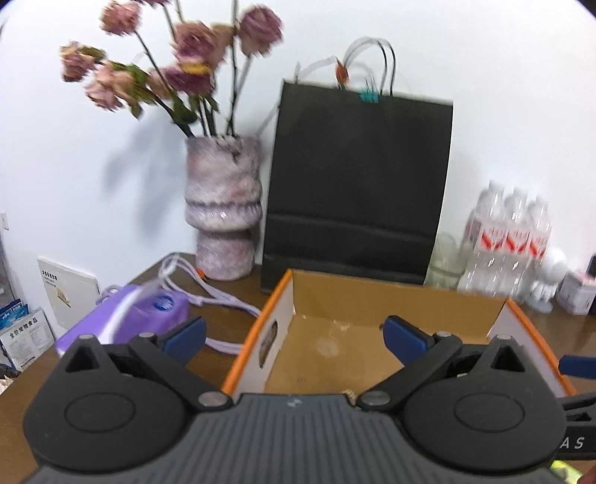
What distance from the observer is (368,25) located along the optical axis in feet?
1.24

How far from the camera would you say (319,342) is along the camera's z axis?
344mm

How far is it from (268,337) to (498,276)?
0.47m

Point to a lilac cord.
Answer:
[220, 298]

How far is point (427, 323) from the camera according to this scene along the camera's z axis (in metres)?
0.36

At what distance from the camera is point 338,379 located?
11.23 inches

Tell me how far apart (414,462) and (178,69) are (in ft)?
1.25

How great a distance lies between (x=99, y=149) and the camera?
559 millimetres

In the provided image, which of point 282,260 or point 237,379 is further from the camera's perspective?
point 282,260

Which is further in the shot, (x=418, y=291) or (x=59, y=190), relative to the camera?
(x=59, y=190)

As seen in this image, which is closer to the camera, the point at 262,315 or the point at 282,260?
the point at 262,315

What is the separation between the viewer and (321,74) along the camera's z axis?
40.1cm

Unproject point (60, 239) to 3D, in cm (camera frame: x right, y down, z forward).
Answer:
(-79.6, -3.6, 69.4)

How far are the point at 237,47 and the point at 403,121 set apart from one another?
0.823 feet

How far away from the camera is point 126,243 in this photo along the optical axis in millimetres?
634

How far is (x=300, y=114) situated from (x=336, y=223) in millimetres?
169

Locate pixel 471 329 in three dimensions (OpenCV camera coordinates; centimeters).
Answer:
(26.7, 12.1, 35.1)

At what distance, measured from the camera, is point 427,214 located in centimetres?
36.8
